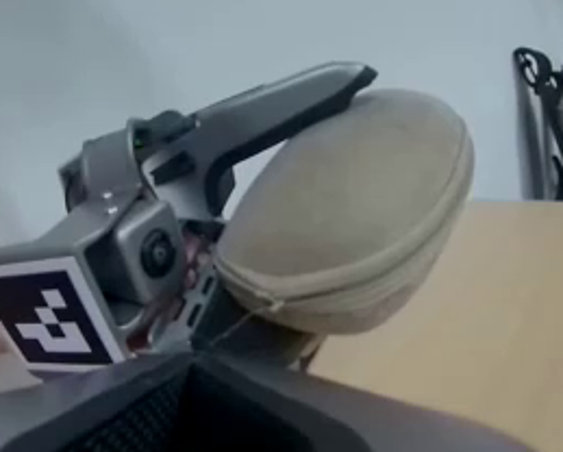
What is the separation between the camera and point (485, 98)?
0.946 metres

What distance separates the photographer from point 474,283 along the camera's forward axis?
49.3 cm

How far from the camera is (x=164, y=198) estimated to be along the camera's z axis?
0.142 m

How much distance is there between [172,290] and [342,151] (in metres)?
0.081

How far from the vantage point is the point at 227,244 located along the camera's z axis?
0.388 ft

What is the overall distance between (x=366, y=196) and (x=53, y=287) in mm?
103

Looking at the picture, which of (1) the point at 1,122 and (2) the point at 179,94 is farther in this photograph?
(2) the point at 179,94

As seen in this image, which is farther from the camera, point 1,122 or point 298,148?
point 1,122

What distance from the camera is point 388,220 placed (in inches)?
3.89

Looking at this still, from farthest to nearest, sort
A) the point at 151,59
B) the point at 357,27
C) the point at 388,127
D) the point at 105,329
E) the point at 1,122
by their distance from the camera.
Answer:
the point at 357,27 → the point at 151,59 → the point at 1,122 → the point at 388,127 → the point at 105,329

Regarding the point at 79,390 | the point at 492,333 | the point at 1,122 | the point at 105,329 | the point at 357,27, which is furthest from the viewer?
the point at 357,27

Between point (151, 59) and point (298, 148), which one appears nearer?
point (298, 148)

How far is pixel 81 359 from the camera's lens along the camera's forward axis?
0.102 m

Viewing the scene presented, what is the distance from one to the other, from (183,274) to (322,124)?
0.081 meters

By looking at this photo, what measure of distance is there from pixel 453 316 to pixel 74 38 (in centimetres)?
56.5

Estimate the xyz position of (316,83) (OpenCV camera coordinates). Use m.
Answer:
(0.016, -0.057, 0.127)

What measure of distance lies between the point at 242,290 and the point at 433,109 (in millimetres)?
112

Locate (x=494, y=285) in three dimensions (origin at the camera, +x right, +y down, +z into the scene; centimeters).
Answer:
(31.9, 9.2, 47.3)

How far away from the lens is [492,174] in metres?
1.005

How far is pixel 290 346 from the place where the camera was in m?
0.127

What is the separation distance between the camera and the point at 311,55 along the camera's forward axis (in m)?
0.473

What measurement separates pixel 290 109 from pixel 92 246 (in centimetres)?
9.0

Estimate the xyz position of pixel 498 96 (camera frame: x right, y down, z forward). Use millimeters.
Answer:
(762, -413, 1025)
